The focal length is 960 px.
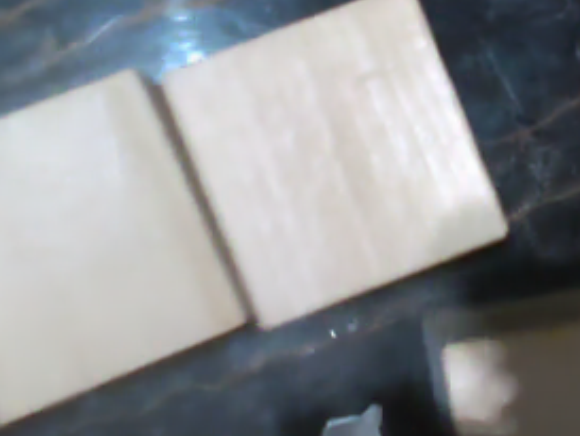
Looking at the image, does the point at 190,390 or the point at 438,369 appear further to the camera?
the point at 190,390

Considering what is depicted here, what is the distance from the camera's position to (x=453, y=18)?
0.861 feet

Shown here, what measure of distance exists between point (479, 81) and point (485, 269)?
0.05m

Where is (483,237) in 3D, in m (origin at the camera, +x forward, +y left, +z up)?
(0.207, -0.042, -0.004)

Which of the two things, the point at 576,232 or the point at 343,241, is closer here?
the point at 343,241

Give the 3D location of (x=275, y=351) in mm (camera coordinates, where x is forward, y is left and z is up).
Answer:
(268, 4, -37)

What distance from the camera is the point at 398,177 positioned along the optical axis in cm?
20.8

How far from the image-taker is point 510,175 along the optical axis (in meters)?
0.26

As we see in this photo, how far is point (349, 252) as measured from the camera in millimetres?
209

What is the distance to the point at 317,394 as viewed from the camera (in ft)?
0.88

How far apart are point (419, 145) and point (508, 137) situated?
6.4 centimetres

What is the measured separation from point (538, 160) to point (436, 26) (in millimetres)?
47

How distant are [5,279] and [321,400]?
9.6 cm

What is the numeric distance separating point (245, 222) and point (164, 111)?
2.9 centimetres

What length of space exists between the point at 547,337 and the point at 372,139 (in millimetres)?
58

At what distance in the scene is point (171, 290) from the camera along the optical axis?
20.9 centimetres

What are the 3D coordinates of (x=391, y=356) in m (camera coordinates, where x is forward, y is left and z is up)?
(0.266, -0.028, -0.038)

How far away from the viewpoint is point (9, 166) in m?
0.21

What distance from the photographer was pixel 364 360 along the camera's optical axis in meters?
0.27

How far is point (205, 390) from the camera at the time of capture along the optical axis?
0.882 ft

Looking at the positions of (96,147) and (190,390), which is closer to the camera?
(96,147)
